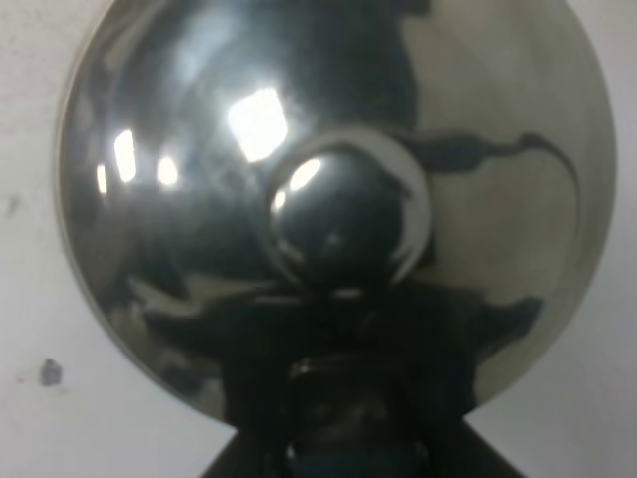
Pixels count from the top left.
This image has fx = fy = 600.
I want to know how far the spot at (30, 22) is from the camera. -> roughly 27.2cm
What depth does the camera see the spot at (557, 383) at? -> roughly 33.3cm
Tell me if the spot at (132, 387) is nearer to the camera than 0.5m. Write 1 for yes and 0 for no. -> 1
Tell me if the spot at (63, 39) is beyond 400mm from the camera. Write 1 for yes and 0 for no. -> 0
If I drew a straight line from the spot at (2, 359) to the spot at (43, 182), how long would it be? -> roughly 8.0cm
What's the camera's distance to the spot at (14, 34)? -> roughly 27.0cm
